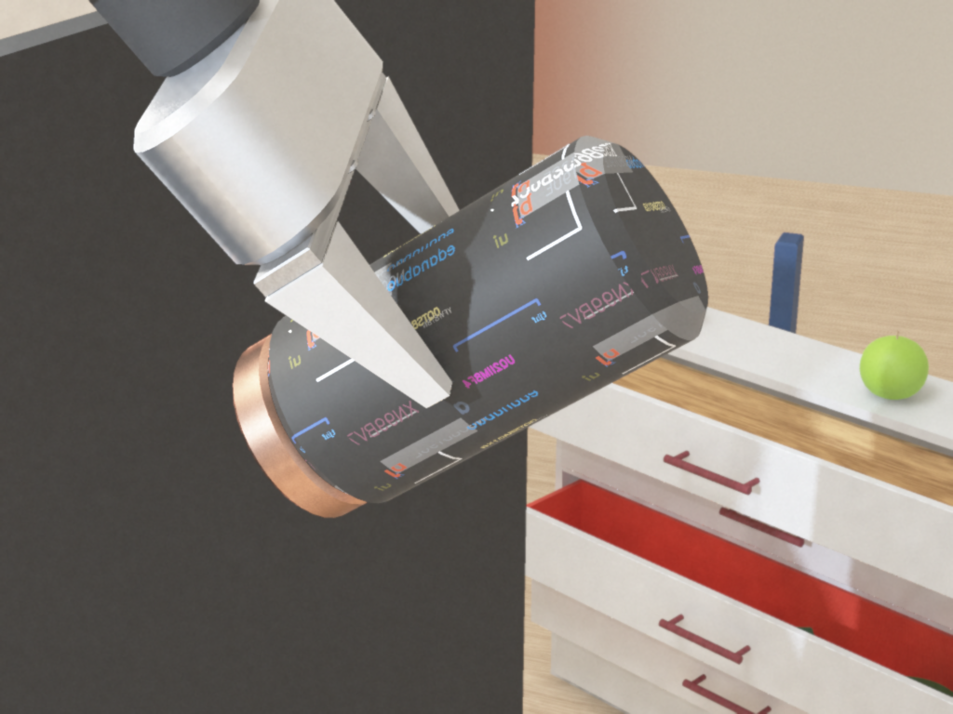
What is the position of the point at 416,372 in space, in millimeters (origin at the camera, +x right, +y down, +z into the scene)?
(-17, 4, 466)

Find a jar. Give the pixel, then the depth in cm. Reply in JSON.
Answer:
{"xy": [494, 322], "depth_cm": 47.2}

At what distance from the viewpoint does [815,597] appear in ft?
6.946

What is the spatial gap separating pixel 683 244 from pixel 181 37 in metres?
0.166

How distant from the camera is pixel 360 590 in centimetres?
100.2

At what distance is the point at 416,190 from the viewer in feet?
1.733

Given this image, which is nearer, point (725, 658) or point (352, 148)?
point (352, 148)

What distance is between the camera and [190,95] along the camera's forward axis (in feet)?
1.389

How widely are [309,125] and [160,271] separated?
0.973 feet

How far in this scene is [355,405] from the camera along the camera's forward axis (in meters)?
0.494

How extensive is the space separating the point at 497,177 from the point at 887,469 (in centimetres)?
100.2

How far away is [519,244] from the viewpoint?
468mm

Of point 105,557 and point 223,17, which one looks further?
point 105,557

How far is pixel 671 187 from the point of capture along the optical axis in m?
5.032

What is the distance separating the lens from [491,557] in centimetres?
124.9

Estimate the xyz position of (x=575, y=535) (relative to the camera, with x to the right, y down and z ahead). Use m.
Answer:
(0.135, 0.244, 2.187)

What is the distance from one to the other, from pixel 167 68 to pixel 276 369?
0.105m

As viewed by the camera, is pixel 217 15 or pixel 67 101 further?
pixel 67 101
